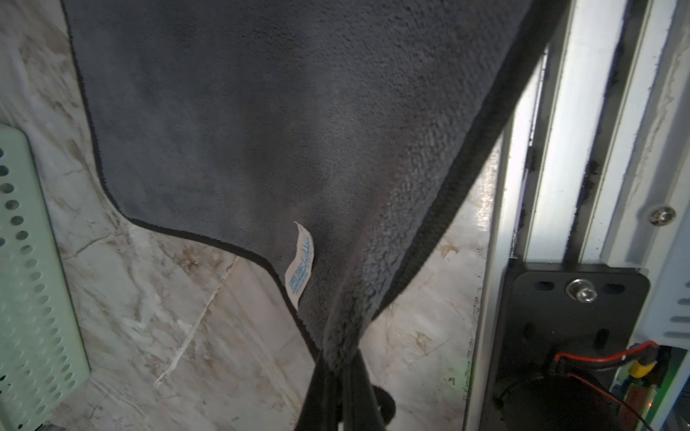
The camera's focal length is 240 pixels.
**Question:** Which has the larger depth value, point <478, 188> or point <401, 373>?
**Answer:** That would be point <401, 373>.

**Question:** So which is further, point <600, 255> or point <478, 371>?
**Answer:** Point <478, 371> is further away.

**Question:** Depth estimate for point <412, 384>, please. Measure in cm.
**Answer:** About 20.8 centimeters.

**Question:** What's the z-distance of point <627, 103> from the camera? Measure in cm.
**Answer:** It's 12.0 centimeters away.

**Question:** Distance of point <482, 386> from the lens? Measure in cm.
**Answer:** I'd estimate 19.3 centimeters.

